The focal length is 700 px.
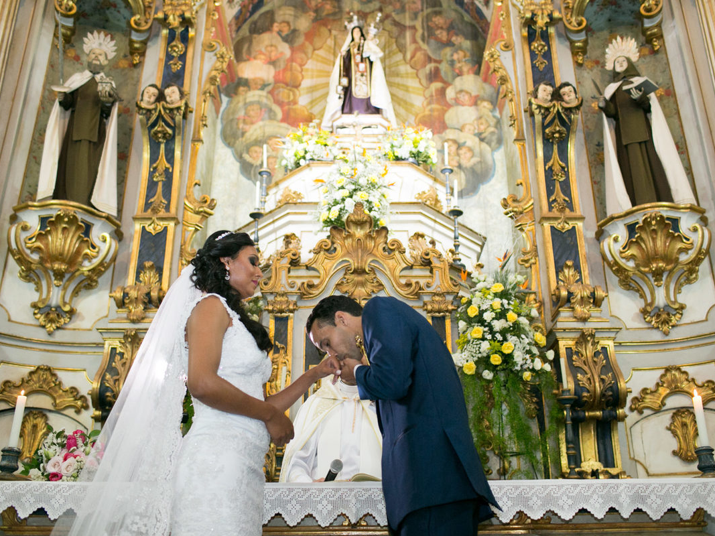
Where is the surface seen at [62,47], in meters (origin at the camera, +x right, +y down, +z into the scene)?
(-3.21, -2.39, 7.56)

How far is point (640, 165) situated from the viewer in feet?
22.0

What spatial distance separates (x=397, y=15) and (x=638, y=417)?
6.50m

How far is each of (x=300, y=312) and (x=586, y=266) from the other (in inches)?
103

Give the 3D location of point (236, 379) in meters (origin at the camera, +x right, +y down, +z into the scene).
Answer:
(-0.51, 0.47, 2.91)

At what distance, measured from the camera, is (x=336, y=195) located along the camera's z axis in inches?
255

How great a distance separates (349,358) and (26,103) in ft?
17.9

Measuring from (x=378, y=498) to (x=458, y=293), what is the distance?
281 cm

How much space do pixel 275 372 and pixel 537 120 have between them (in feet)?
11.8

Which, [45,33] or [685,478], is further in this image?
[45,33]

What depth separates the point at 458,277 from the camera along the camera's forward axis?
6.33 metres

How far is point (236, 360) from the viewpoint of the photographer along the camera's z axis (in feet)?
9.55

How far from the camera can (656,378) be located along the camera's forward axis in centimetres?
623

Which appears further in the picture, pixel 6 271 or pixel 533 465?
pixel 6 271

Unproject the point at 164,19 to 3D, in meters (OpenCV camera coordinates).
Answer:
(-2.07, -2.67, 7.45)

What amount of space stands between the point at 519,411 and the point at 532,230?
214 cm

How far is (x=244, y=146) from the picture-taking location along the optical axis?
29.5ft

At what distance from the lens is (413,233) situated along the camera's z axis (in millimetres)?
7284

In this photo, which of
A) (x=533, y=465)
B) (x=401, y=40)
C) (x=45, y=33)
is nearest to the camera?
(x=533, y=465)

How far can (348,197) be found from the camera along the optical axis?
6465mm

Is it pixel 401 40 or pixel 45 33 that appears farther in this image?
pixel 401 40

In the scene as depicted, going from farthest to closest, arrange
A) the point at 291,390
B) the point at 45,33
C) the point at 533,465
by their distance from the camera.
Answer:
the point at 45,33, the point at 533,465, the point at 291,390

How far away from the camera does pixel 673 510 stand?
12.6 feet
